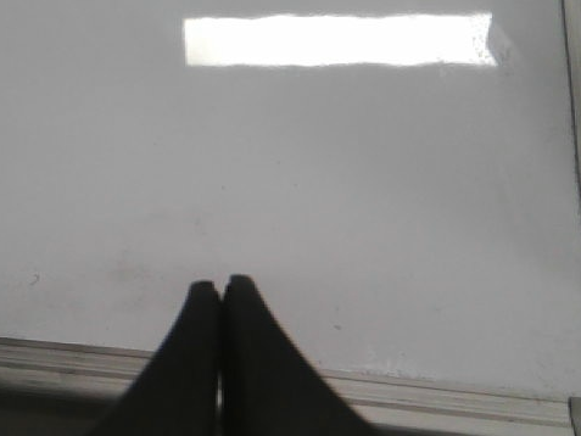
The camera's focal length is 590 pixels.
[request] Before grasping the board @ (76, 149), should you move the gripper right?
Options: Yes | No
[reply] No
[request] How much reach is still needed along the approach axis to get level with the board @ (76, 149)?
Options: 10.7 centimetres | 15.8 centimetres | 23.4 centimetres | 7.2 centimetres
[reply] 15.8 centimetres
